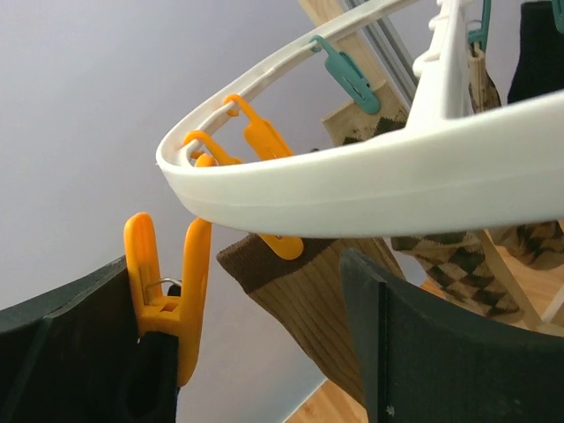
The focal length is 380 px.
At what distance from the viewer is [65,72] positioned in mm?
492

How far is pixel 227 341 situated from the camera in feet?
2.117

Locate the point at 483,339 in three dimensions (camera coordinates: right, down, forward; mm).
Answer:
(32, 21, 63)

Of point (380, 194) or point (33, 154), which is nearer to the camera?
point (380, 194)

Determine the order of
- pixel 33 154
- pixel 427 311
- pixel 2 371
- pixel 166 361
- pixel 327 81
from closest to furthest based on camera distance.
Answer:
pixel 2 371 → pixel 427 311 → pixel 166 361 → pixel 33 154 → pixel 327 81

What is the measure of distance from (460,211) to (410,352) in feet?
0.114

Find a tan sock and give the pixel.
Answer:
[313,304]

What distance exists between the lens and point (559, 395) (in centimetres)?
4.7

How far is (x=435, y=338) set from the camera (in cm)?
7.1

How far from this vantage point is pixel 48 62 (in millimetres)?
483

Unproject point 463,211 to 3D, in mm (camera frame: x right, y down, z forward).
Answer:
(43, 0, 91)

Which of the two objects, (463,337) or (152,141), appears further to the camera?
(152,141)

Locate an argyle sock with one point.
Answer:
[454,256]

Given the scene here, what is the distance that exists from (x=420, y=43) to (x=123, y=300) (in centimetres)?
62.9

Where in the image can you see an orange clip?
[160, 299]

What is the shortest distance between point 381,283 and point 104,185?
51.7 cm

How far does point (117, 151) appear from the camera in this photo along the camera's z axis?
1.742 feet

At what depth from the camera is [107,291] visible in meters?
0.103

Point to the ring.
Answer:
(419, 176)

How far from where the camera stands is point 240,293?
63.8cm

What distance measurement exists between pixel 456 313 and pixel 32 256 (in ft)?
1.918
